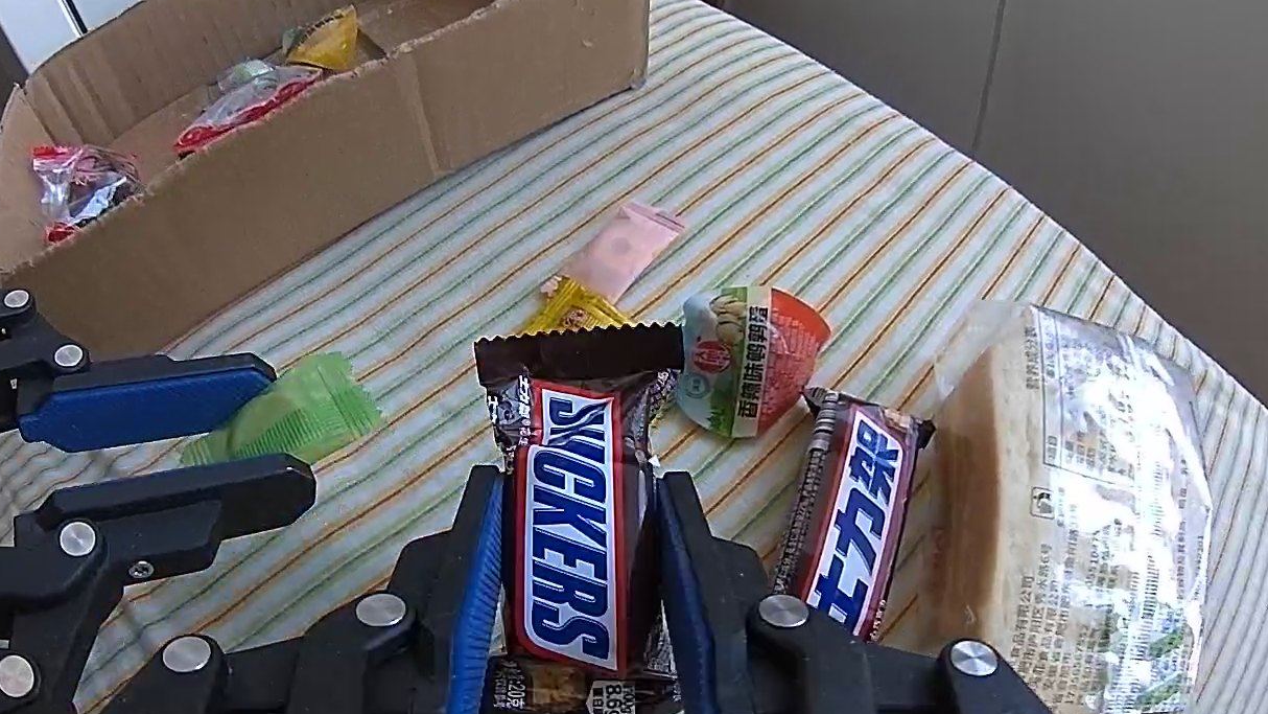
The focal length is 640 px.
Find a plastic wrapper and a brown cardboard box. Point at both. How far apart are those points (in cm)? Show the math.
Plastic wrapper: pixel (751, 342), depth ≈ 16.1 cm
Brown cardboard box: pixel (501, 2), depth ≈ 17.8 cm
Difference in the image plane ≈ 12.3 cm
Depth difference = 17.8 - 16.1 = 1.7 cm
Straight-line distance = √(difference in the image plane² + depth difference²) = √(12.3² + 1.7²) = 12.4 cm
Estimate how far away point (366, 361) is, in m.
0.186
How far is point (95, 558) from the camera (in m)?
0.078
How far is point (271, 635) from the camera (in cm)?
13.9
